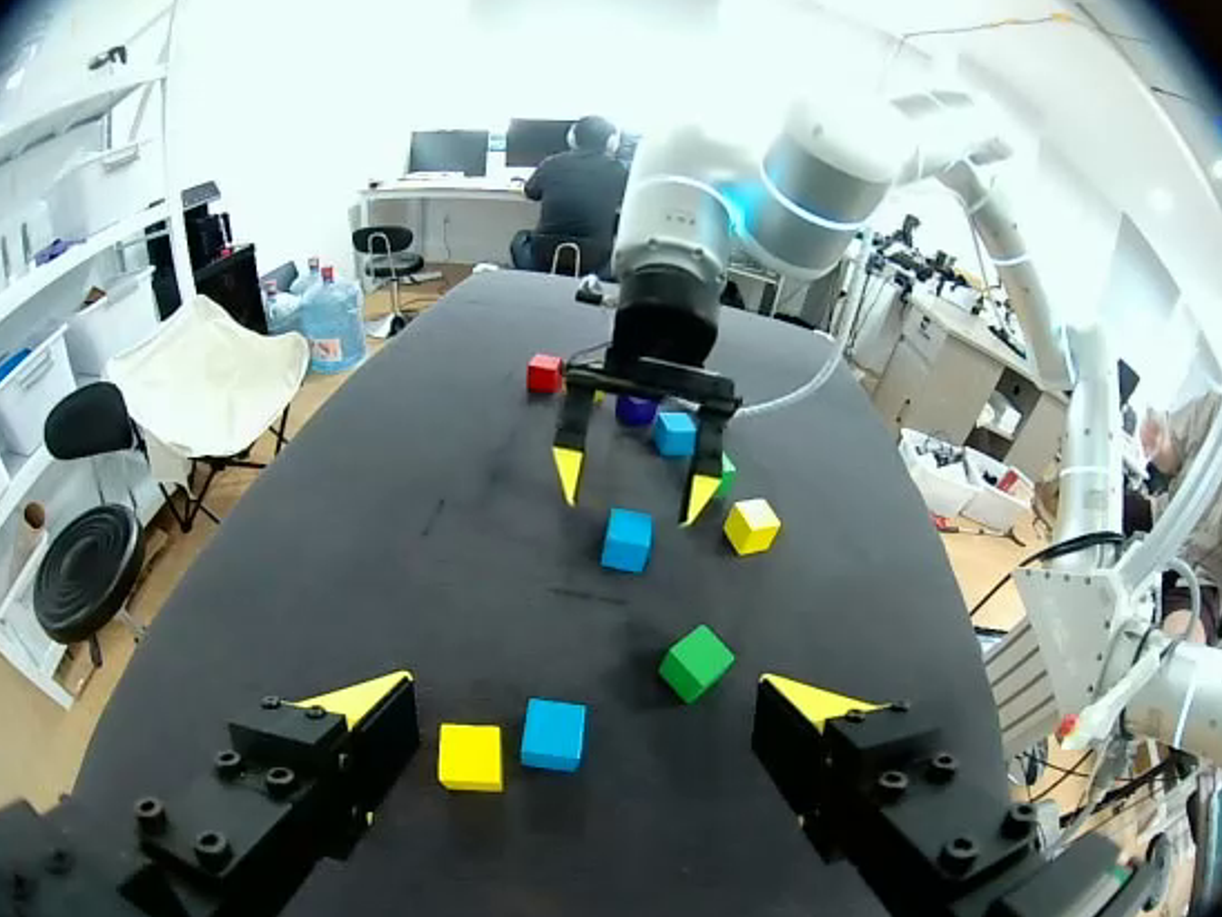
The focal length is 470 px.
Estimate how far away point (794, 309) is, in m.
2.73
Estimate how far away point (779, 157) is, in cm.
24.2
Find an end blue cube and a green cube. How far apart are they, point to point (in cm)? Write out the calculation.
End blue cube: pixel (674, 433), depth ≈ 42.0 cm
Green cube: pixel (699, 657), depth ≈ 26.0 cm
Gap in the image plane ≈ 15.6 cm
Depth gap = 42.0 - 26.0 = 16.0 cm
Straight-line distance = √(gap in the image plane² + depth gap²) = √(15.6² + 16.0²) = 22.3 cm
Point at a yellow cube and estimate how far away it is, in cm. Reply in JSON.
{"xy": [752, 523], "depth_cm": 34.3}
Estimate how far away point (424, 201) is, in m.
2.77
